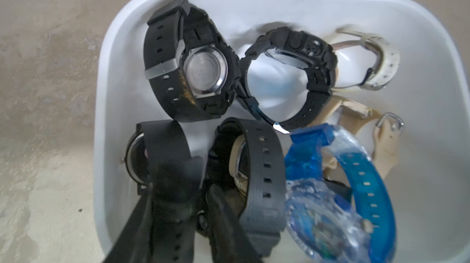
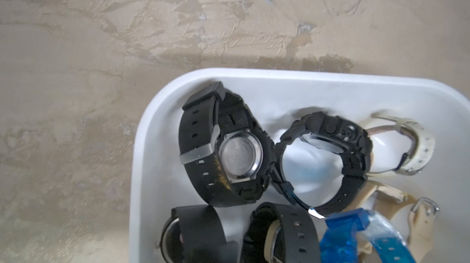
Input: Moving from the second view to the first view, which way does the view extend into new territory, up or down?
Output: down
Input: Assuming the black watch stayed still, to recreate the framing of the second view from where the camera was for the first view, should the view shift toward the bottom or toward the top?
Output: toward the top
